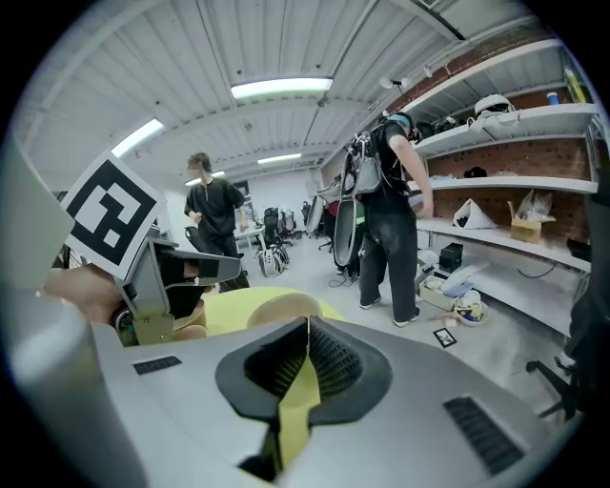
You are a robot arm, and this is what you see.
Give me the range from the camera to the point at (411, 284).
2.8 ft
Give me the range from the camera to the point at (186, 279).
0.4 ft
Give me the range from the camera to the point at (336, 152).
13.7 ft
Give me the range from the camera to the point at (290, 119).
8.4 ft
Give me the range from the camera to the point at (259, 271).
9.1 ft
